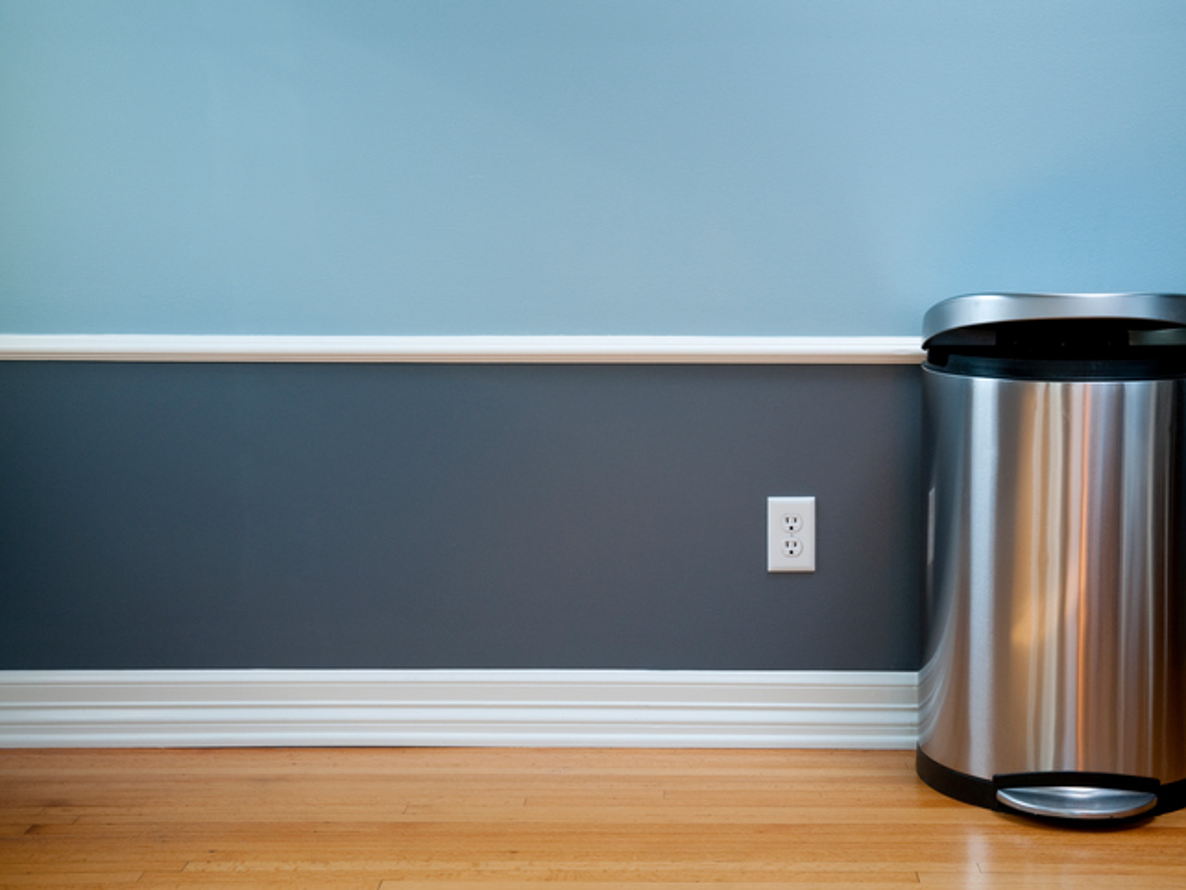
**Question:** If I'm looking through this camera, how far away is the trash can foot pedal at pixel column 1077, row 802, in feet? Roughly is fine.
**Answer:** around 6 feet

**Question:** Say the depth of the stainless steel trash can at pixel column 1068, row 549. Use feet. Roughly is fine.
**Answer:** around 6 feet

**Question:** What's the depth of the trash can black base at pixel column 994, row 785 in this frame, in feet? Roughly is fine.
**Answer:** around 6 feet

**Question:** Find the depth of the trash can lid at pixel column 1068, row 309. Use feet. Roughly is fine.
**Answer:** around 6 feet

